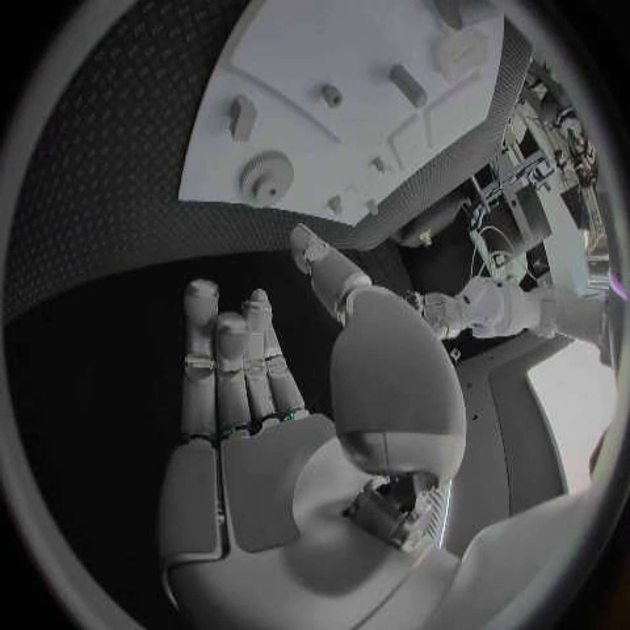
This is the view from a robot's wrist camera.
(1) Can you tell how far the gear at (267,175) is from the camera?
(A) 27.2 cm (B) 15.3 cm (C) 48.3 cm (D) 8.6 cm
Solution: B
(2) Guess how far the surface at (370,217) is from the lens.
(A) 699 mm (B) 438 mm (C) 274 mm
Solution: B
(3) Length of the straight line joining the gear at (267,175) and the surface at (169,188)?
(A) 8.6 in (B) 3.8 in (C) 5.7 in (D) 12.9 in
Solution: B
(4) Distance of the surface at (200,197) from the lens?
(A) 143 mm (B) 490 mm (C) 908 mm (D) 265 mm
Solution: A
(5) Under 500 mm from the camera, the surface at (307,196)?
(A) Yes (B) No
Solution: A
